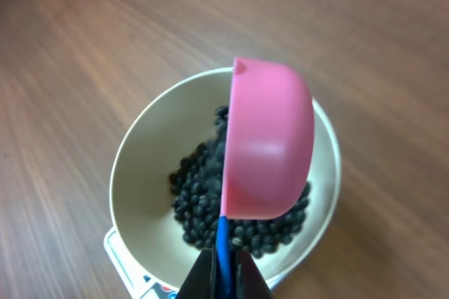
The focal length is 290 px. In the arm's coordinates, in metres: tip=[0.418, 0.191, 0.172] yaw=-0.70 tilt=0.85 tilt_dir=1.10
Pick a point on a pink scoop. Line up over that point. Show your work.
Pink scoop: pixel (269, 149)
Spot straight below the gripper: (267, 271)
Error right in the image ≈ 0.017 m
Error up in the image ≈ 0.035 m
Image right, in the arm's axes = (cos(yaw), sin(yaw)) = (cos(-0.70), sin(-0.70)) = (0.765, -0.644)
Image up, in the arm's axes = (-sin(yaw), cos(yaw)) = (0.644, 0.765)
Move = error right × image right + error up × image up = 0.017 × (0.765, -0.644) + 0.035 × (0.644, 0.765) = (0.036, 0.016) m
New position = tip + move = (0.418, 0.191) + (0.036, 0.016) = (0.454, 0.207) m
Distance to move = √(0.036² + 0.016²) = 0.039 m
Lined up before the move (within 0.02 m)? 0.039 ≥ 0.02, so no
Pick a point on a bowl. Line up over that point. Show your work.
Bowl: pixel (172, 126)
Spot straight below the gripper: (267, 271)
Error right in the image ≈ -0.080 m
Error up in the image ≈ 0.121 m
Image right, in the arm's axes = (cos(yaw), sin(yaw)) = (cos(-0.70), sin(-0.70)) = (0.765, -0.644)
Image up, in the arm's axes = (-sin(yaw), cos(yaw)) = (0.644, 0.765)
Move = error right × image right + error up × image up = -0.080 × (0.765, -0.644) + 0.121 × (0.644, 0.765) = (0.017, 0.144) m
New position = tip + move = (0.418, 0.191) + (0.017, 0.144) = (0.435, 0.335) m
Distance to move = √(0.017² + 0.144²) = 0.145 m
Lined up before the move (within 0.02 m)? 0.145 ≥ 0.02, so no
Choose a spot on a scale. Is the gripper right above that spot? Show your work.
Scale: pixel (153, 296)
Spot straight below the gripper: (267, 271)
Error right in the image ≈ -0.114 m
Error up in the image ≈ -0.021 m
Image right, in the arm's axes = (cos(yaw), sin(yaw)) = (cos(-0.70), sin(-0.70)) = (0.765, -0.644)
Image up, in the arm's axes = (-sin(yaw), cos(yaw)) = (0.644, 0.765)
Move = error right × image right + error up × image up = -0.114 × (0.765, -0.644) + (-0.021) × (0.644, 0.765) = (-0.101, 0.057) m
New position = tip + move = (0.418, 0.191) + (-0.101, 0.057) = (0.317, 0.248) m
Distance to move = √((-0.101)² + 0.057²) = 0.116 m
Lined up (within 0.02 m)? 0.116 ≥ 0.02, so no
